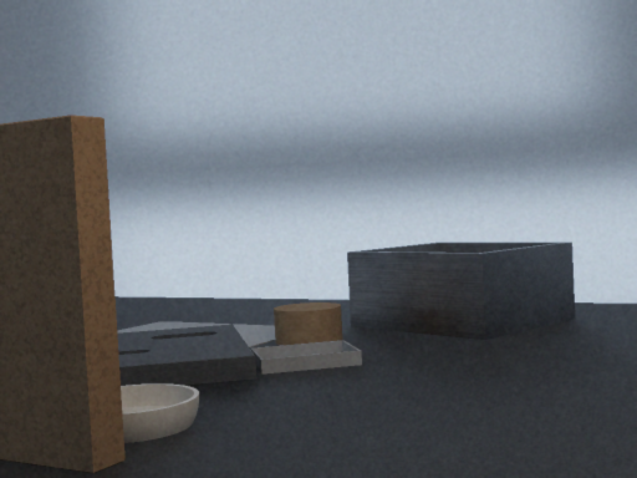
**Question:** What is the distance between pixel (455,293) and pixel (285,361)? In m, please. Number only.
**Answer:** 0.192

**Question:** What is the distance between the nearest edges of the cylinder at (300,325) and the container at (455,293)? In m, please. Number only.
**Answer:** 0.051

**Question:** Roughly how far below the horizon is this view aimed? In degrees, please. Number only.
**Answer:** 3

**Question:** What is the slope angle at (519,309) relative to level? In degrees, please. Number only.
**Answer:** 90

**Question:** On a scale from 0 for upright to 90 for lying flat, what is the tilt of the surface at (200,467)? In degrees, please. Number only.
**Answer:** 90

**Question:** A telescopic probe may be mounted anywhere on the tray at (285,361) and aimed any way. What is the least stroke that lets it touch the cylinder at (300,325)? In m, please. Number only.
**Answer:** 0.049

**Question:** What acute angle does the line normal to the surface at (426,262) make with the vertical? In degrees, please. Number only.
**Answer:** 90

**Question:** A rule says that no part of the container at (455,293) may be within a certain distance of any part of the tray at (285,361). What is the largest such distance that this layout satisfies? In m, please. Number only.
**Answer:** 0.110

